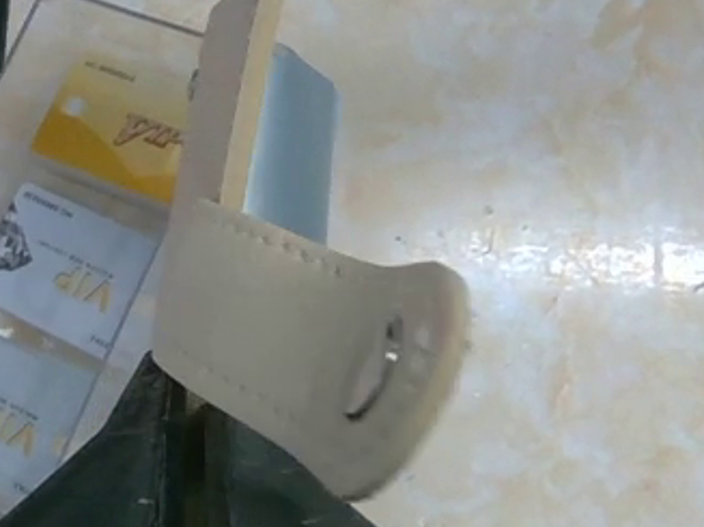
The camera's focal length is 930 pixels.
The spot at pixel (227, 239): less than 8.3 cm from camera? (Y/N) N
What is the distance between the camera and the spot at pixel (367, 16) (cm)? 42.8 cm
Let me know the depth of the spot at pixel (616, 248). I need it in cm. 39.6 cm
